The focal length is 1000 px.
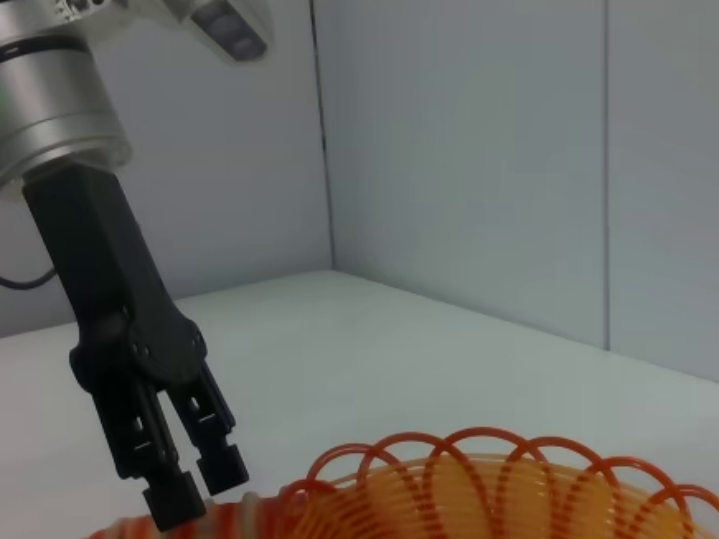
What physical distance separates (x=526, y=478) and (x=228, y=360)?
0.41 metres

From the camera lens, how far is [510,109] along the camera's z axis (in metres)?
0.78

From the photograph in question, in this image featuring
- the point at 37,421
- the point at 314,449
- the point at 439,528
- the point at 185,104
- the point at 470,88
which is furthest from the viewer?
the point at 185,104

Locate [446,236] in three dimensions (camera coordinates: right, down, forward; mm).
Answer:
(77, -30, 888)

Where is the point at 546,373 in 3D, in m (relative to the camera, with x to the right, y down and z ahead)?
(0.130, 0.072, 0.687)

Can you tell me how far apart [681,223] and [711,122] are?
69 mm

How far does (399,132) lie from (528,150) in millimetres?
189

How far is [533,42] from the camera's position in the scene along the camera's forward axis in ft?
2.43

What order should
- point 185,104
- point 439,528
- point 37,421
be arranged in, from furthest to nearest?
point 185,104 → point 37,421 → point 439,528

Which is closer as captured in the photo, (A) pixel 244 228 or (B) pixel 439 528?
(B) pixel 439 528

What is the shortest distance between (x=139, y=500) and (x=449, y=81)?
45.2cm

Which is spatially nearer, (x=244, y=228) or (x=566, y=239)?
(x=566, y=239)

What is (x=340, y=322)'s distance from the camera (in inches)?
33.91

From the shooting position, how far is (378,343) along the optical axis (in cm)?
79.2

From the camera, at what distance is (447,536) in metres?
0.41

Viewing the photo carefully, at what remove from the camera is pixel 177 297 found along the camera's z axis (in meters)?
1.02

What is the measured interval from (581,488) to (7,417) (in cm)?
45.2

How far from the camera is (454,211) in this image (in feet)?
2.85

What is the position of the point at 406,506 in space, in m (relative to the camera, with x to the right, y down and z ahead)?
(0.020, 0.100, 0.416)

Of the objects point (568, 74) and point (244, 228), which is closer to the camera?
point (568, 74)

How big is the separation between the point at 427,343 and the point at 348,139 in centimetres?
30.8

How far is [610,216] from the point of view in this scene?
0.70 metres

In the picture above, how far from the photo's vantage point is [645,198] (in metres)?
0.67
